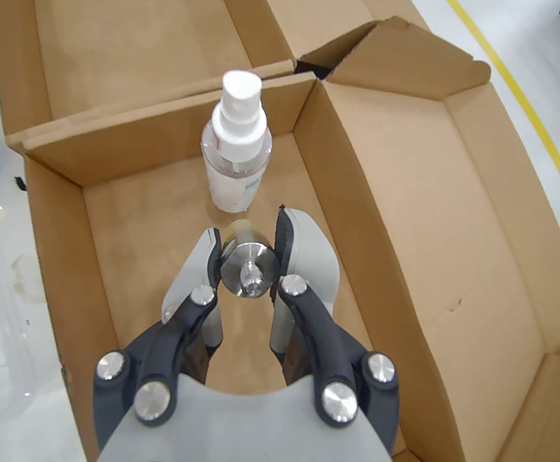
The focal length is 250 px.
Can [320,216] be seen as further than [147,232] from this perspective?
Yes

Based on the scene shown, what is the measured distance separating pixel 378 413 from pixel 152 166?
23.2cm

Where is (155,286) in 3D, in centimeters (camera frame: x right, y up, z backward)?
(-10.6, -4.7, -20.0)

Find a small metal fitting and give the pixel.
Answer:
(245, 271)

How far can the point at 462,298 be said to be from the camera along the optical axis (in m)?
0.201

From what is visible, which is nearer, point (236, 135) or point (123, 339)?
point (236, 135)

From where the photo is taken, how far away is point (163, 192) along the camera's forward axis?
0.215 meters

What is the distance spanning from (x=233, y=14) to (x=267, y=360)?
34.2cm

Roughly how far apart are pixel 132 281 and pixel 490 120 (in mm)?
417

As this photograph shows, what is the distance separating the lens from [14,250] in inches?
4.64

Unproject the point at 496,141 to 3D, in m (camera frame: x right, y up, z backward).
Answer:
(0.249, 0.103, -0.290)

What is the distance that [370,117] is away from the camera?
0.204 metres

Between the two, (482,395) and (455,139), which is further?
(455,139)

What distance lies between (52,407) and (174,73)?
0.319m

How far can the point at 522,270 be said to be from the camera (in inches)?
11.02

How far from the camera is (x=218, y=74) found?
9.62 inches

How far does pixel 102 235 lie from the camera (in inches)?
7.80

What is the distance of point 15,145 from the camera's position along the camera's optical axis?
0.137m
